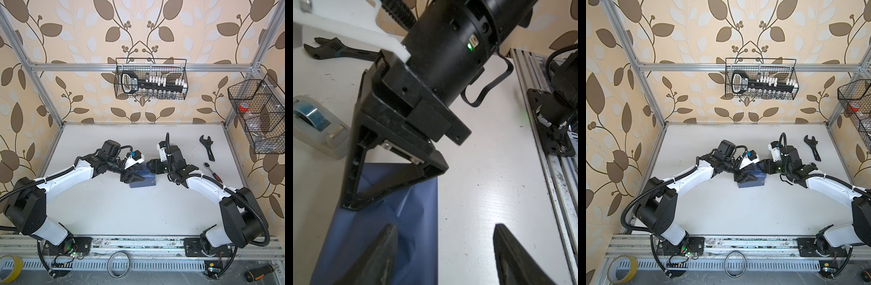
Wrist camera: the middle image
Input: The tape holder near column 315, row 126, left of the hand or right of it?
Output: left
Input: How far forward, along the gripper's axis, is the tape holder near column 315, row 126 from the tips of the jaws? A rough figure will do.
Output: 7 in
